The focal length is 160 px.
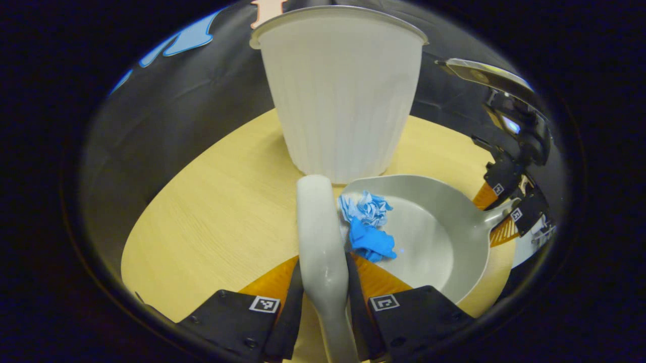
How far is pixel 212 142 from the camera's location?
0.337 meters

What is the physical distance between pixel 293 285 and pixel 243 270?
0.355 feet

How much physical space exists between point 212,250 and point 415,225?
0.904ft

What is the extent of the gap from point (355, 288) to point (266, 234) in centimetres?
14.2

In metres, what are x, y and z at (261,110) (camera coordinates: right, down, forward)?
(-0.186, -0.252, 0.423)

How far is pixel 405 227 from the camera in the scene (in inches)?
6.99

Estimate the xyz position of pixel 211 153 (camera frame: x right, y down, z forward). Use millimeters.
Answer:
(-270, -84, 319)

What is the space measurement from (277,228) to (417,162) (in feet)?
0.886

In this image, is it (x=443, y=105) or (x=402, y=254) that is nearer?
(x=402, y=254)

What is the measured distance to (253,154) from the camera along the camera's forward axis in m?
0.303

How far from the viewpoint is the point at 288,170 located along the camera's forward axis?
26.8 centimetres

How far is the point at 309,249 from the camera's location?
0.374 feet

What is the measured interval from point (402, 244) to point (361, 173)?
119 mm

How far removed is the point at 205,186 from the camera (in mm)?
247

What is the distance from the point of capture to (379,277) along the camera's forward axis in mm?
91

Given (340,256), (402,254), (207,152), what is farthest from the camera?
(207,152)

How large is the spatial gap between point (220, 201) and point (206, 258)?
0.357 feet

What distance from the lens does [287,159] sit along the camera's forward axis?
0.945ft

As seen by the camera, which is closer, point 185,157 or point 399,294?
point 399,294

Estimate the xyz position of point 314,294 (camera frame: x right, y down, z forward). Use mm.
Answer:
(-6, 91, 90)

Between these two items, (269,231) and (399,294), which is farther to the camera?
(269,231)

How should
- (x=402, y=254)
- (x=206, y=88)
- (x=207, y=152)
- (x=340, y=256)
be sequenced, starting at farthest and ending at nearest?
(x=207, y=152), (x=206, y=88), (x=402, y=254), (x=340, y=256)

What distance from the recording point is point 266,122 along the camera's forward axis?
15.67 inches
